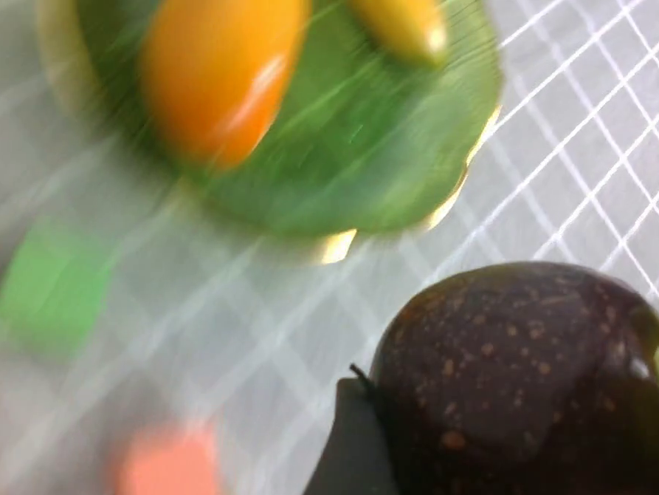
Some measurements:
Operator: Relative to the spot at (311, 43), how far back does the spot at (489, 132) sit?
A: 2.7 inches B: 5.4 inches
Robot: A
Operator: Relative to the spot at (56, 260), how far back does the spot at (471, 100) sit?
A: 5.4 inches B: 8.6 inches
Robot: A
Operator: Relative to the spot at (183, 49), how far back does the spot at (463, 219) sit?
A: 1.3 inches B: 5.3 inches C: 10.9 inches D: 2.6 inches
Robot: B
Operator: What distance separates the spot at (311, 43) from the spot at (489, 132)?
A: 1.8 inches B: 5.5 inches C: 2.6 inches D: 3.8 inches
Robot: B
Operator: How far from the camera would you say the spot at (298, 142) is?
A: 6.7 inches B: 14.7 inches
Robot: B
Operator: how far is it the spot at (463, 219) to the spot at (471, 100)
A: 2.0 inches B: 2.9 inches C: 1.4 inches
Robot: B
